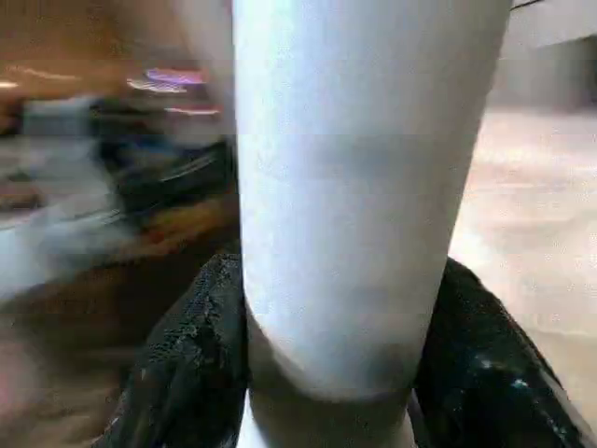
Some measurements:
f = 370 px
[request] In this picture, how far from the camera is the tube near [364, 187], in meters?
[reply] Estimated at 0.056 m.
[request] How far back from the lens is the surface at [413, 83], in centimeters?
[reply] It's roughly 5.1 cm from the lens.
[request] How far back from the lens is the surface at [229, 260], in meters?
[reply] Close to 0.083 m.
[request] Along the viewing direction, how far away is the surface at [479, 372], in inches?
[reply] Maybe 2.5 in.
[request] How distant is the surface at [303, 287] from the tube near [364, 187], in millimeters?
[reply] Just about 22 mm.
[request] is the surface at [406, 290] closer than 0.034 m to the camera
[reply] nope
